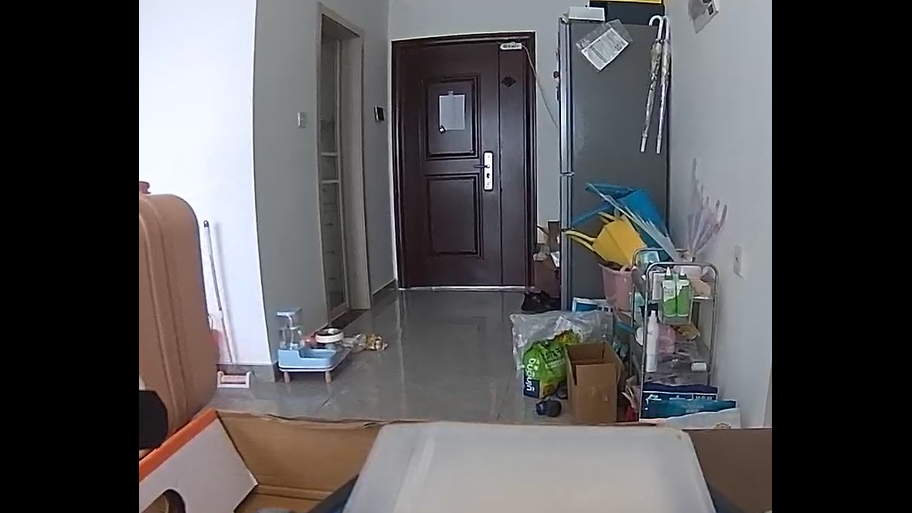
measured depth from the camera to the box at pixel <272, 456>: 40 cm
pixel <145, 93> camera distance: 268 cm
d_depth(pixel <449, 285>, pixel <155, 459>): 451 cm
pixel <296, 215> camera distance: 316 cm
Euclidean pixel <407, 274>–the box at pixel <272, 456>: 449 cm
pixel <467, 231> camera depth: 473 cm
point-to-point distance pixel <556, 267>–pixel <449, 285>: 125 cm
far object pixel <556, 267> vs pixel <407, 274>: pixel <407, 274>
